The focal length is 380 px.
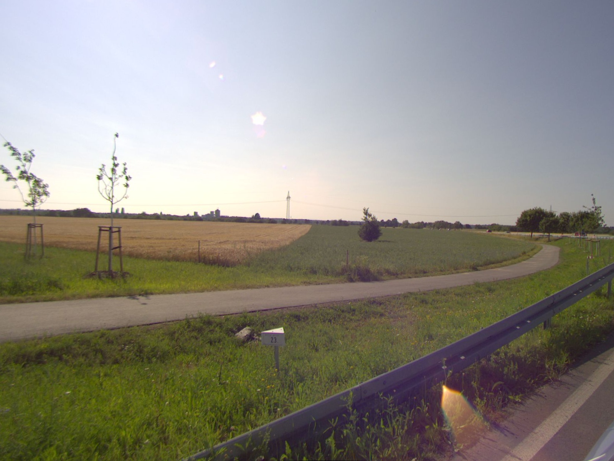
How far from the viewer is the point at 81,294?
397 inches

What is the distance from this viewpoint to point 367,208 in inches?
2979

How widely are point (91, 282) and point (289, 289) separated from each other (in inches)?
244

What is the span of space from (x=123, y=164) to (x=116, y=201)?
134 centimetres

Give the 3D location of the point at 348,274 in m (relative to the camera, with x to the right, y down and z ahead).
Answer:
(1.78, 1.80, 15.98)

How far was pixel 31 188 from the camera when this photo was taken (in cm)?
2106

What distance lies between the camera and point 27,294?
9.73 metres

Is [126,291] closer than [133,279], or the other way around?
[126,291]

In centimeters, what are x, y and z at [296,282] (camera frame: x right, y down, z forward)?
(-37, 186, 1408)

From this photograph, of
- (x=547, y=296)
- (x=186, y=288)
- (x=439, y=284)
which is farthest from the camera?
(x=439, y=284)

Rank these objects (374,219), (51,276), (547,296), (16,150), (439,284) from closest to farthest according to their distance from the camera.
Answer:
(547,296) < (51,276) < (439,284) < (16,150) < (374,219)

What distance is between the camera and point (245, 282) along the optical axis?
13.4m

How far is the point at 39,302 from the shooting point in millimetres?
8889

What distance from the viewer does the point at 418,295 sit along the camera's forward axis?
11.8 metres

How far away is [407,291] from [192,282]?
24.2 ft

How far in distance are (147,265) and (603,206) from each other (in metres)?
40.2

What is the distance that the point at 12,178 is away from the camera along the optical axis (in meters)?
20.6

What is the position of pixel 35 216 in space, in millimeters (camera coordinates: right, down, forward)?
(-14390, -706, 20996)

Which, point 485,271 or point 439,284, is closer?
point 439,284

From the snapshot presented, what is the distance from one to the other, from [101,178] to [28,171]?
994cm

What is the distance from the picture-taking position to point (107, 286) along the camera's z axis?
1138 centimetres

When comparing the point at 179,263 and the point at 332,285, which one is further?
the point at 179,263

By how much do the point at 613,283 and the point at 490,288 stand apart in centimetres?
720
